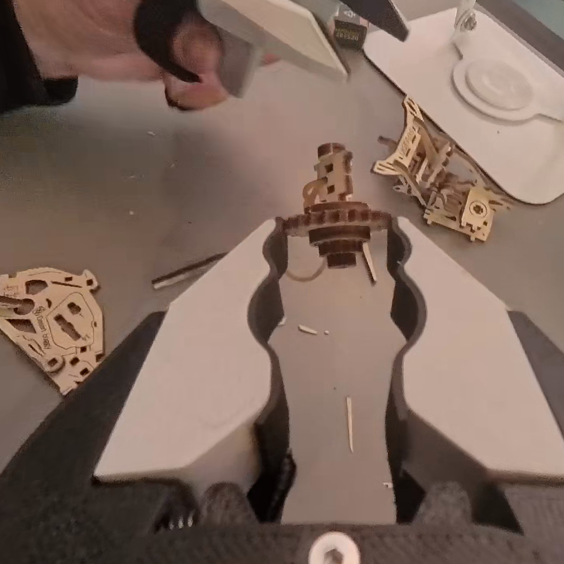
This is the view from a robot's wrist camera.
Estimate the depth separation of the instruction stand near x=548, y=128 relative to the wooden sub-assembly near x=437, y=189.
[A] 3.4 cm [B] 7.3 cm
B
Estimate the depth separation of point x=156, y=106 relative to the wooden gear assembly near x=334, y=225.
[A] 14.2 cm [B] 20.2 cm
B
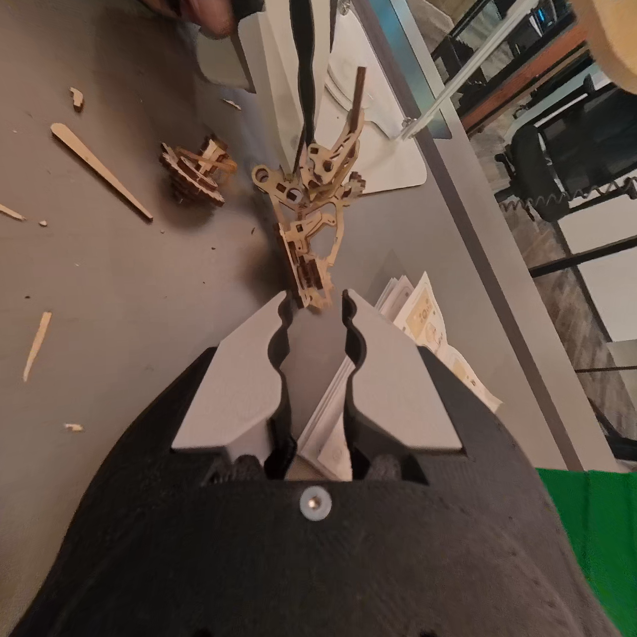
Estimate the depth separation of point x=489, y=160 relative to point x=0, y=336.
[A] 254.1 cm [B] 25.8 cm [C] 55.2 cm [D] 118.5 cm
A
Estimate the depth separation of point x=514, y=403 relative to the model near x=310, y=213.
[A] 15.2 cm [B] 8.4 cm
A
